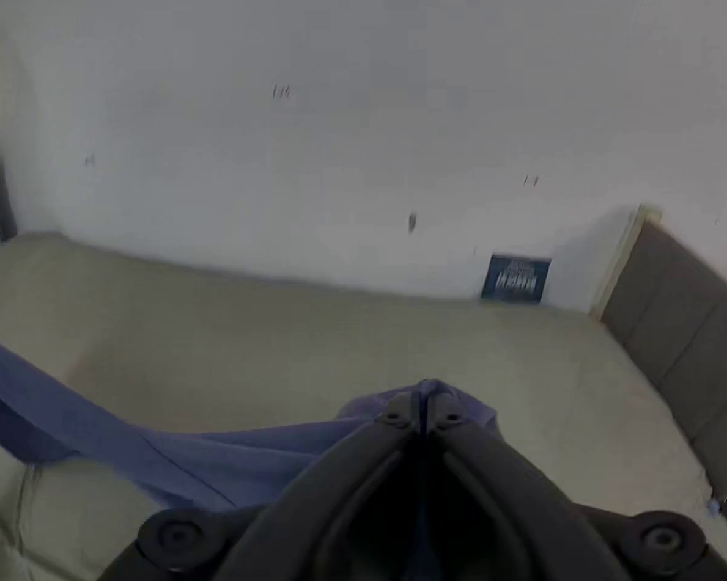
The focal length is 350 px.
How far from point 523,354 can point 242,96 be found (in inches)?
33.34

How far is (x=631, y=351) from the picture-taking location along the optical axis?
64.3 cm

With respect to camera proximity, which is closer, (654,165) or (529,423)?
(529,423)

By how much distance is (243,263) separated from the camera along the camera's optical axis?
3.035ft

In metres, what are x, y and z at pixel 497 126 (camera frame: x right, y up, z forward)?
(0.288, 0.362, 0.665)

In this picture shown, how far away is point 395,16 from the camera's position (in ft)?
1.82

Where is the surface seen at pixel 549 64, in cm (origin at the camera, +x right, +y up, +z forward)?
(38.9, 48.9, 56.5)

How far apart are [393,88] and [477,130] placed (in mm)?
209

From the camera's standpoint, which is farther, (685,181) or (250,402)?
(685,181)

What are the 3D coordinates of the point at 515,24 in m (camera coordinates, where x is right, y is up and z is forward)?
(0.298, 0.555, 0.527)

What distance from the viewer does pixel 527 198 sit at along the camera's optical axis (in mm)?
754

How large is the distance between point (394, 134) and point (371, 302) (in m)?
0.39

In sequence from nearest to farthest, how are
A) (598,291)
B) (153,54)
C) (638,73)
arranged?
(638,73), (153,54), (598,291)

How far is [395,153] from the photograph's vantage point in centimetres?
73.0

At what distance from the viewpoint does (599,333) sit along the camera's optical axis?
73.8cm

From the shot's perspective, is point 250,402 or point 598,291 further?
point 598,291

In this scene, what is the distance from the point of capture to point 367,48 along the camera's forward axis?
60.2cm

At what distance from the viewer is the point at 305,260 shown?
90.5cm

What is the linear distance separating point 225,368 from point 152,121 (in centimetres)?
63.4

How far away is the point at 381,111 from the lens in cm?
67.8

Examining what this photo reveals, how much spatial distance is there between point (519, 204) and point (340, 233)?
0.45 metres

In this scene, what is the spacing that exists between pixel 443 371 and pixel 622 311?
502 mm

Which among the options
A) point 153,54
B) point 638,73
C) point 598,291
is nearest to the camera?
point 638,73
